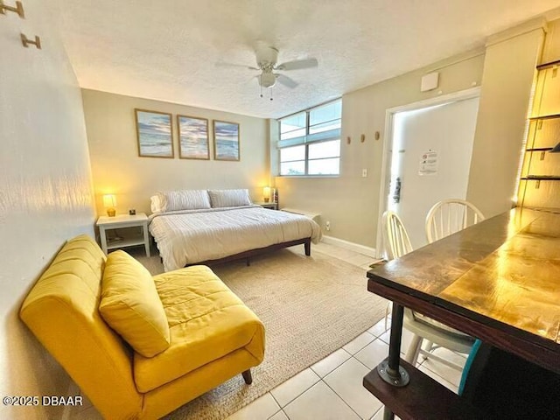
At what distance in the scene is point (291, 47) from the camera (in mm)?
2119

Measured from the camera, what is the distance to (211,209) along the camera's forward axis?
385 cm

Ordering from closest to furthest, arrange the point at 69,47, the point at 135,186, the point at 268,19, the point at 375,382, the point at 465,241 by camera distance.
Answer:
the point at 375,382 → the point at 465,241 → the point at 268,19 → the point at 69,47 → the point at 135,186

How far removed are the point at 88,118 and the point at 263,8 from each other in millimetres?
3062

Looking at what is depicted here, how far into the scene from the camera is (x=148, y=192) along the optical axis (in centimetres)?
381

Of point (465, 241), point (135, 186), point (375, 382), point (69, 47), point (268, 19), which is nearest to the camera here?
point (375, 382)

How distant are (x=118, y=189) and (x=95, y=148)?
2.13 feet

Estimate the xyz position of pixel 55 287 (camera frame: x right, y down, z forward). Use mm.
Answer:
(-755, 260, 764)

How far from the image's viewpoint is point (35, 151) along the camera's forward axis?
1059mm

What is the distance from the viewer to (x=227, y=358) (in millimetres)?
1127

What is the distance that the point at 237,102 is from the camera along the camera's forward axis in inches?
147

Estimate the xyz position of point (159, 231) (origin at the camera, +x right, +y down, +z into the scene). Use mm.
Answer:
(-1451, 258, 2740)

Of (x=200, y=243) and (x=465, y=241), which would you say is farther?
(x=200, y=243)

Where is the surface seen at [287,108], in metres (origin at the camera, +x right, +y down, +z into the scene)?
(0.13, -1.83, 4.07)

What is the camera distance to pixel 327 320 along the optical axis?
1.85m

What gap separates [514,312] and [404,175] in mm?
2683

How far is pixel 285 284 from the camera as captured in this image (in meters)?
2.43

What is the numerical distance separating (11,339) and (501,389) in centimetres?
141

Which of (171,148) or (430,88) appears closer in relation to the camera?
(430,88)

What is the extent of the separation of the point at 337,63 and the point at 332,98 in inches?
46.6

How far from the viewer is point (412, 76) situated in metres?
2.61

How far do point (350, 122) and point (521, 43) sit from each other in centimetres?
177

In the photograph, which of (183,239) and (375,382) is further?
(183,239)
